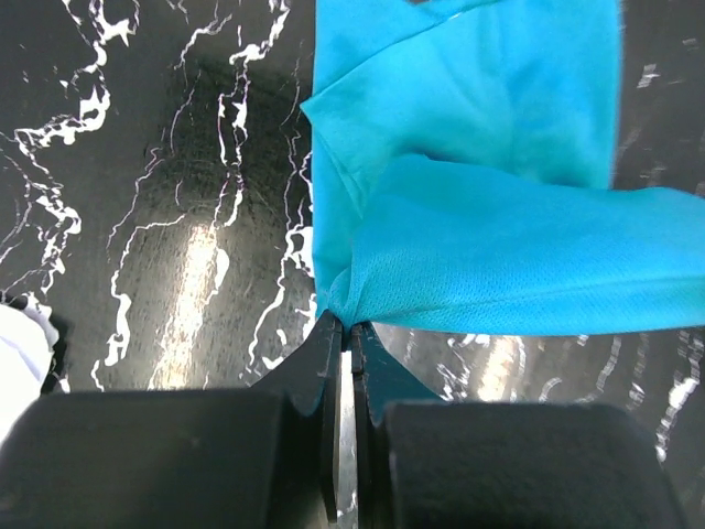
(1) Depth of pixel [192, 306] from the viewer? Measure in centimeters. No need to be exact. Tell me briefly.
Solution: The z-distance from the camera to pixel [192, 306] is 29 cm.
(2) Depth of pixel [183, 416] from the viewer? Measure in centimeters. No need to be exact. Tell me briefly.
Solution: The z-distance from the camera to pixel [183, 416] is 3 cm.
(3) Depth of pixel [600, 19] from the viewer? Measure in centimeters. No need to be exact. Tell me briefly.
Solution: The z-distance from the camera to pixel [600, 19] is 28 cm.
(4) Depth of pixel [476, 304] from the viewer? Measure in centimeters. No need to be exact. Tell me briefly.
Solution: The z-distance from the camera to pixel [476, 304] is 14 cm.
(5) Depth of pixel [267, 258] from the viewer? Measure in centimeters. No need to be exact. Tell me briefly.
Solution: The z-distance from the camera to pixel [267, 258] is 29 cm.
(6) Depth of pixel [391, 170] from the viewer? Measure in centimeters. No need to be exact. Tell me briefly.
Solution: The z-distance from the camera to pixel [391, 170] is 26 cm.
